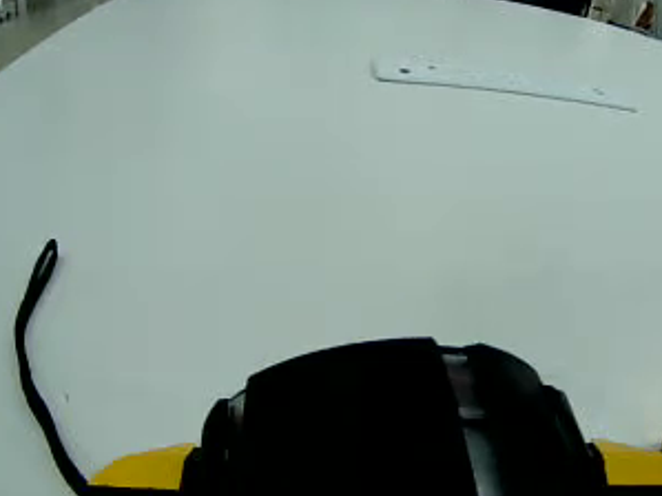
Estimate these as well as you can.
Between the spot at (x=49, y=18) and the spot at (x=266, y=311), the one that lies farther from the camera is the spot at (x=49, y=18).
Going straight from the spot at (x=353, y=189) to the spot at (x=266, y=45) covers 11 inches.
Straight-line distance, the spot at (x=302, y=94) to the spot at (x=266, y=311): 9 inches.
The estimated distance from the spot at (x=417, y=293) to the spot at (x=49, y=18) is 198 inches.
